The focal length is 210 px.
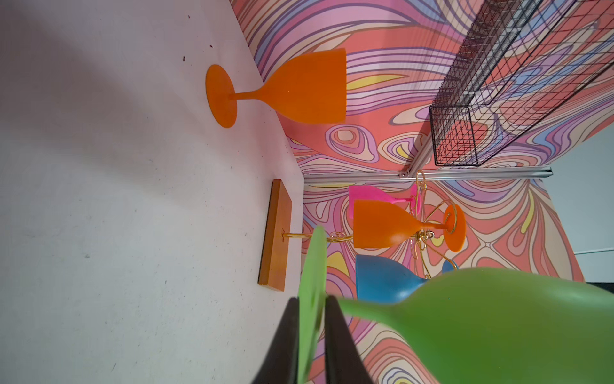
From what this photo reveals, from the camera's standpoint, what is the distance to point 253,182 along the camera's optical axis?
0.392 m

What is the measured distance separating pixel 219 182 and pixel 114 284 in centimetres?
15.2

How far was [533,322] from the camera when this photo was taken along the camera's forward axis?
98 mm

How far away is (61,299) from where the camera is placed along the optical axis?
12.2 centimetres

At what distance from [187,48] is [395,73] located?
43.5 centimetres

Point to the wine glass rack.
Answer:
(276,233)

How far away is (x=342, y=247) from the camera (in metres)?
0.848

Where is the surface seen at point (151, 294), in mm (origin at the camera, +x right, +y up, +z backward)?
(-132, -83, -179)

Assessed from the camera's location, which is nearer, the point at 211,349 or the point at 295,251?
the point at 211,349

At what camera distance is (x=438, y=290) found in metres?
0.116

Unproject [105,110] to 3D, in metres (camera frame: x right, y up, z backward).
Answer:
(-0.140, 0.050, -0.147)

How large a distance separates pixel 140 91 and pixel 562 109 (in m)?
0.933

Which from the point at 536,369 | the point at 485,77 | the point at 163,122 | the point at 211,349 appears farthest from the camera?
the point at 485,77

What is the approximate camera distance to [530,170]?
83.0 cm

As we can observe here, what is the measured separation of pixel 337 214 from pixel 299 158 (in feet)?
0.900

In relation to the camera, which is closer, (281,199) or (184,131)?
(184,131)

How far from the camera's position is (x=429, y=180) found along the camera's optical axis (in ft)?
2.912

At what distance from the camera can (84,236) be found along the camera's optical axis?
0.439 ft
